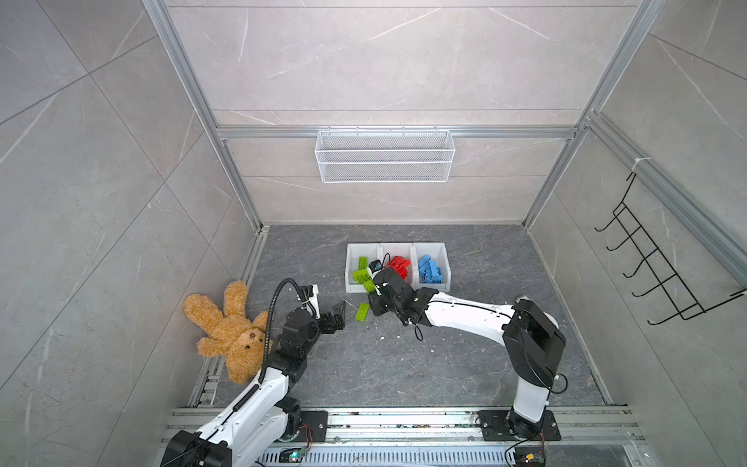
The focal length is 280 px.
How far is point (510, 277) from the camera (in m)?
1.063
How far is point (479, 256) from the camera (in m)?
1.126
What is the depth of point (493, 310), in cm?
52.7
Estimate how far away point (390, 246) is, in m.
1.061
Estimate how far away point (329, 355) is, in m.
0.874
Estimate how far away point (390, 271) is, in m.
0.689
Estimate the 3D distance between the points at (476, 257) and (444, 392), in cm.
52.8
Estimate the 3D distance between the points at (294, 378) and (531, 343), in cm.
47.9
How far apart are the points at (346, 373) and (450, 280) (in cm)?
45.1
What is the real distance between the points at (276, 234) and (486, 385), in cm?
95.1
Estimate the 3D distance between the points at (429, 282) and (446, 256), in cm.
11.8
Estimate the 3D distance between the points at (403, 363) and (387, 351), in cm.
6.1
